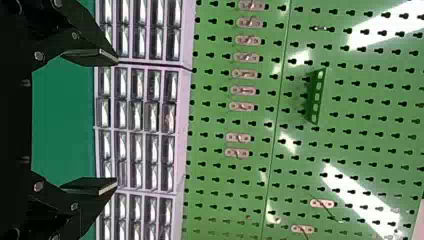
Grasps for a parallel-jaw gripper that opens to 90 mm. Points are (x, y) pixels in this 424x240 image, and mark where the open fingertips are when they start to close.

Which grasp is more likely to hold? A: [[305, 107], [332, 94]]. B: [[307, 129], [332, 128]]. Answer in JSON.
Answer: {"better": "A", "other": "slips"}

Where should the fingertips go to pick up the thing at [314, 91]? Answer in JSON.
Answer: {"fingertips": [[307, 94], [331, 101]]}

